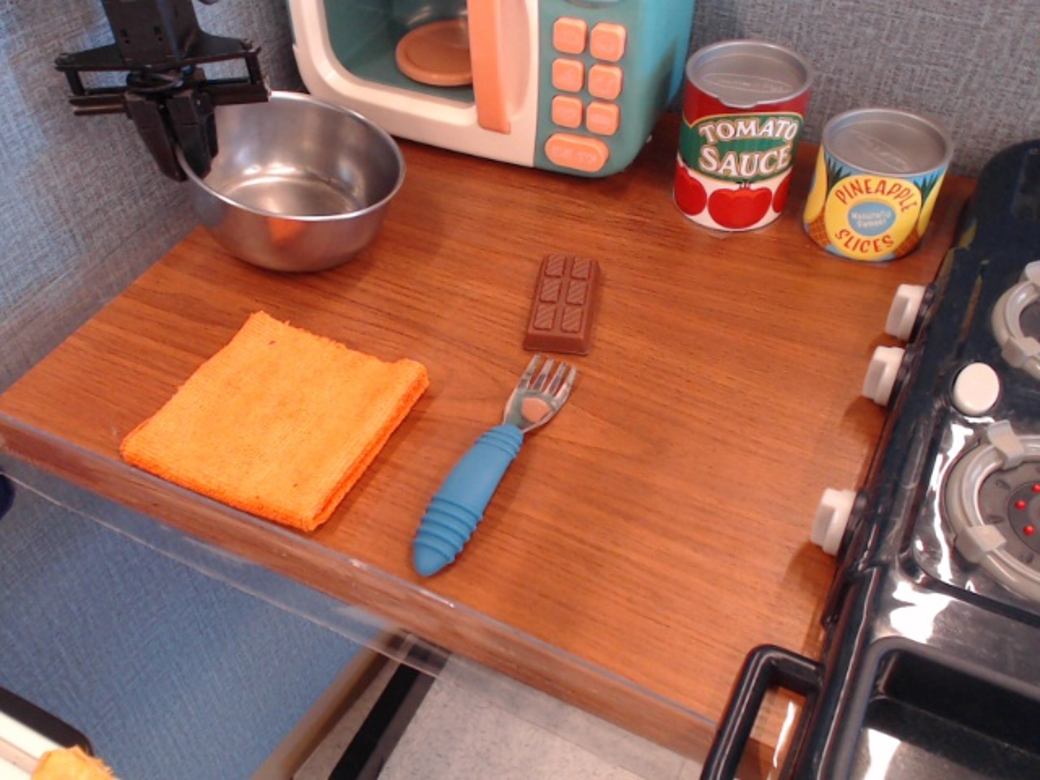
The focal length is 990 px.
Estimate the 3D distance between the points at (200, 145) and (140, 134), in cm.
3.0
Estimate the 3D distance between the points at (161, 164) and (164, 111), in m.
0.03
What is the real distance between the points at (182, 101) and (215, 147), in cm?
4.5
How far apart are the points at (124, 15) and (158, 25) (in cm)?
1.6
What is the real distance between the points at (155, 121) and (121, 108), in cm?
2.2
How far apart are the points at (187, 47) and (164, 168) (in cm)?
6.4
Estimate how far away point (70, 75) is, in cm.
49.4
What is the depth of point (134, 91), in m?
0.49
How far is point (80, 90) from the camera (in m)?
0.50
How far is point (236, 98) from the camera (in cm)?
50.2
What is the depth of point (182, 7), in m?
0.49
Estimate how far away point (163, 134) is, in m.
0.51
